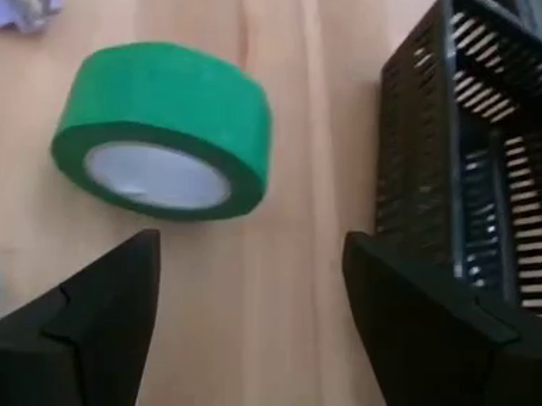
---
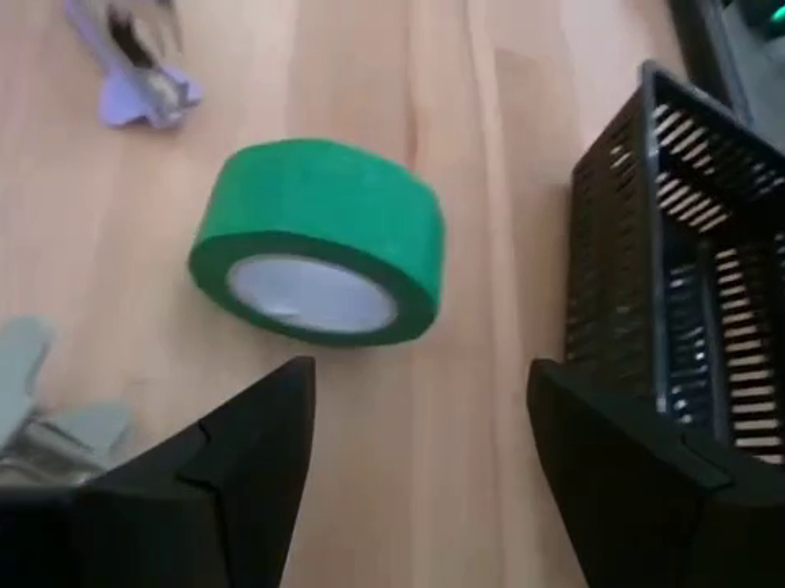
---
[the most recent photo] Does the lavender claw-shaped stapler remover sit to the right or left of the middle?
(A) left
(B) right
A

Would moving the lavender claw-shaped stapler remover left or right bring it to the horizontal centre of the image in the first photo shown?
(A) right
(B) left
A

